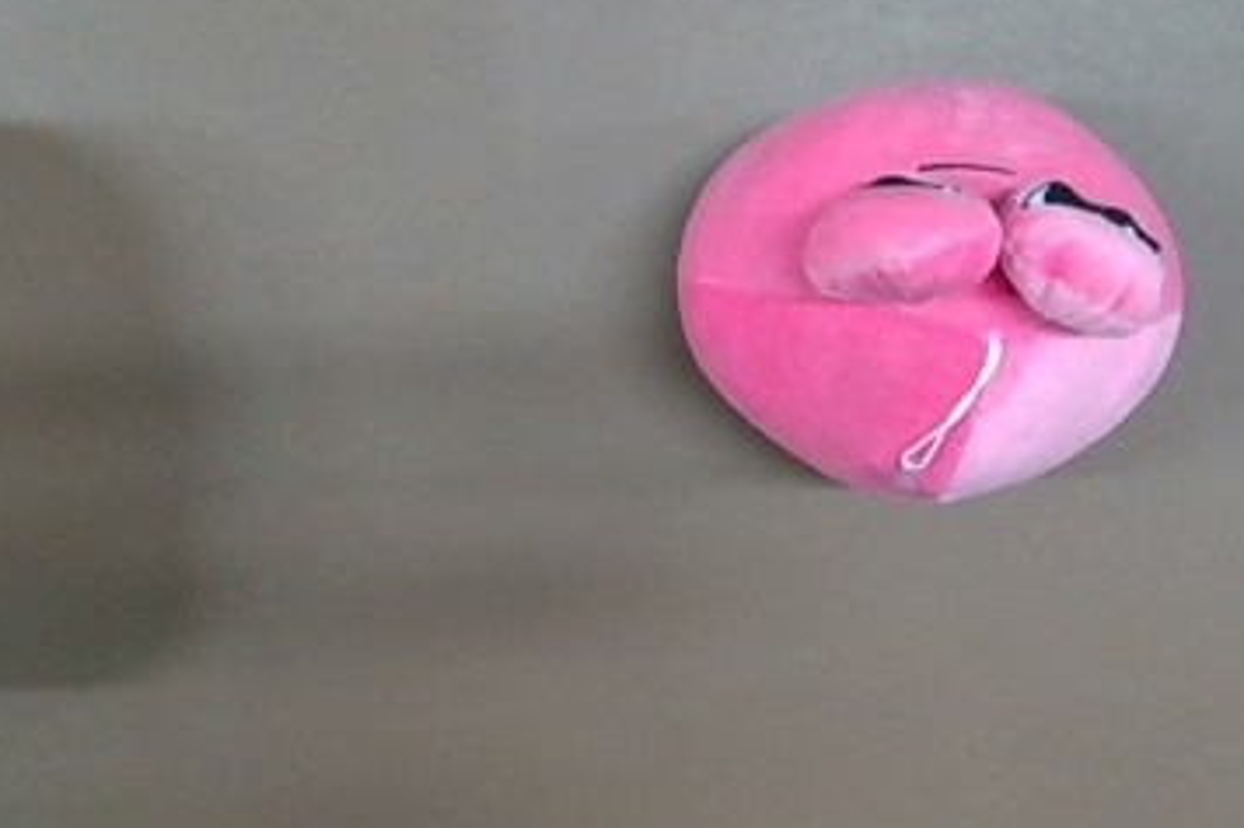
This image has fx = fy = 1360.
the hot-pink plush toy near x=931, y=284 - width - 16 cm
